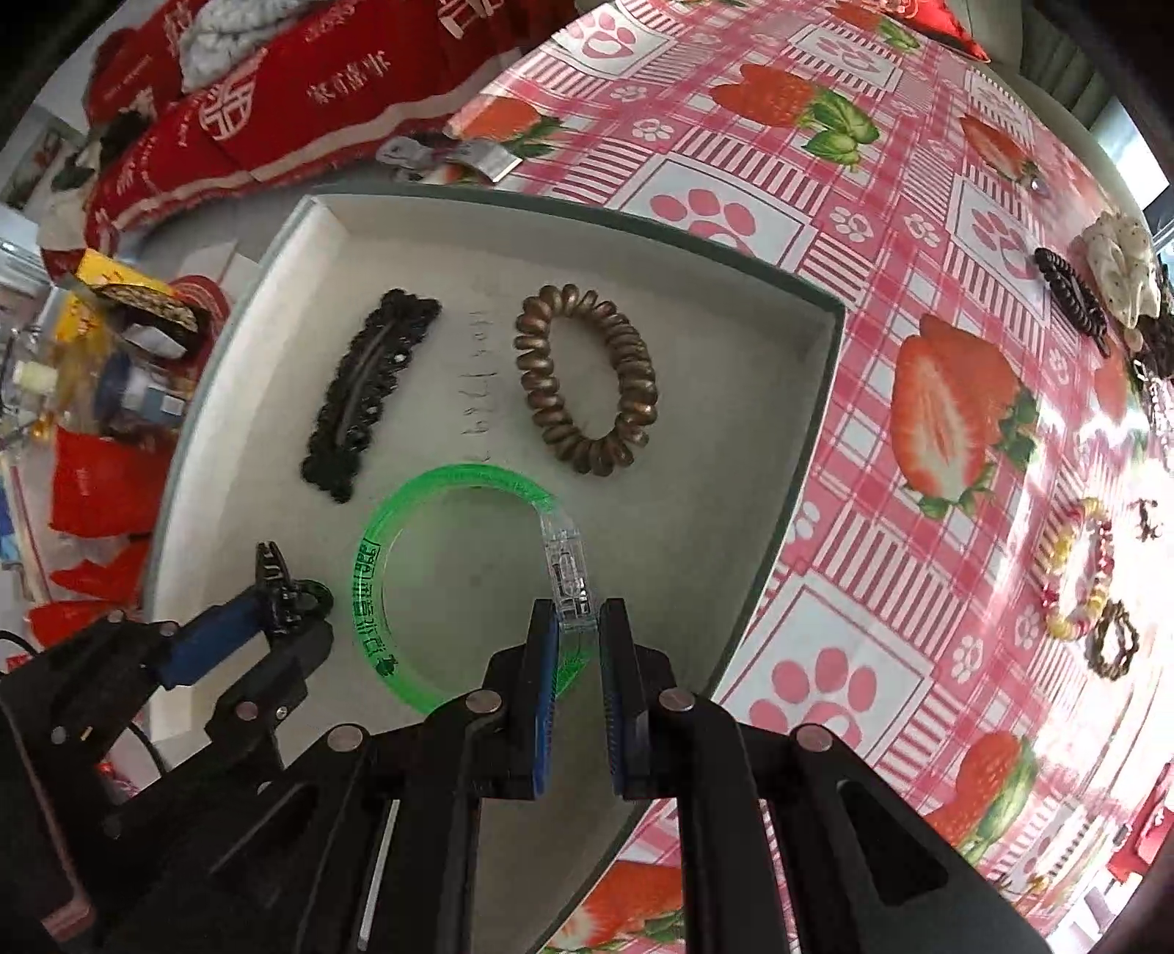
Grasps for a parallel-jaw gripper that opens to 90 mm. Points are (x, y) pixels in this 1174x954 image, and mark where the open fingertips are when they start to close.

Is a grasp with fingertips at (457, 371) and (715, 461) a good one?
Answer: Yes

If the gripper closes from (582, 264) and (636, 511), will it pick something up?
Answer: No

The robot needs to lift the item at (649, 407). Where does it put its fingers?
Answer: [[492, 394], [687, 365]]

